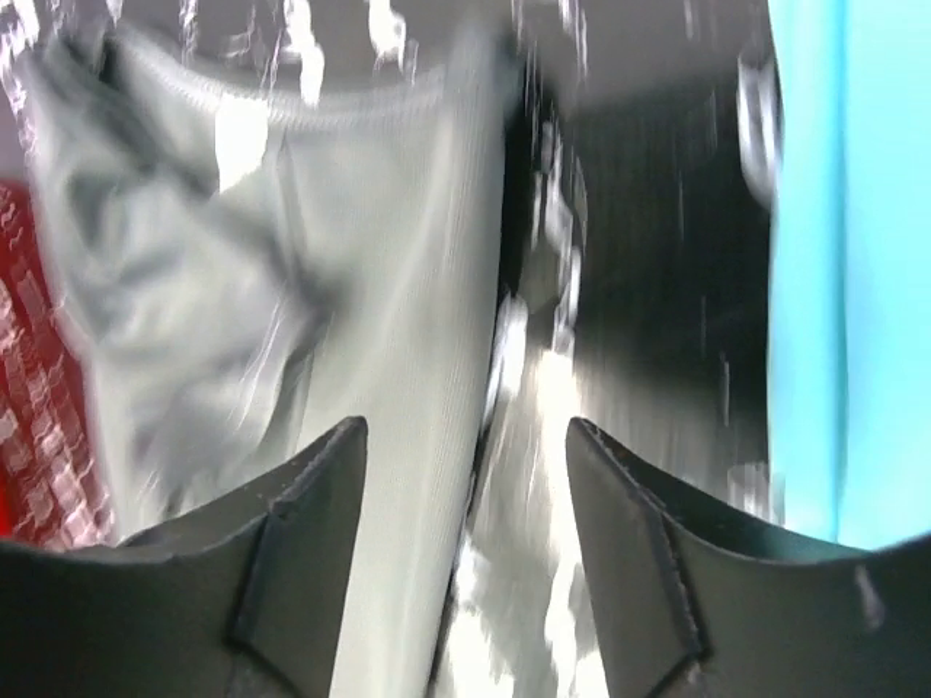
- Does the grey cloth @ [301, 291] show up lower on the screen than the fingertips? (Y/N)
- N
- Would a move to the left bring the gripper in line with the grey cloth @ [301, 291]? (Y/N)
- Y
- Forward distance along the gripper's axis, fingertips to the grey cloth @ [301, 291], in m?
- about 0.066 metres
